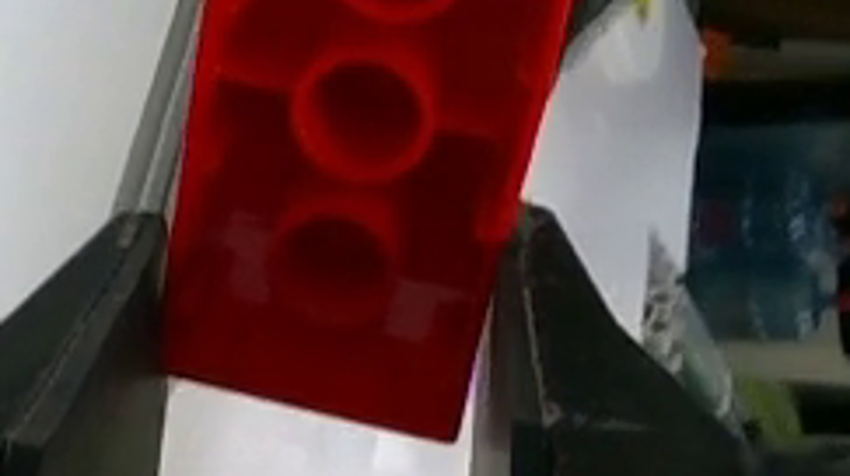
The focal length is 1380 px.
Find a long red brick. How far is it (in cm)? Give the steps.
Location: (400, 71)
Opposite edges: (203, 8), (550, 91)
Apparent span = √((550 − 203)² + (91 − 8)²) = 357 px
Real span ≈ 3.1 cm
Depth = focal length × real span ÷ apparent span = 1380 × 3.1 ÷ 357 = 12.0 cm
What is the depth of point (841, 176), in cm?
439.8
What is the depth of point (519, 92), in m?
0.121
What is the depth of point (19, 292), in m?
0.373
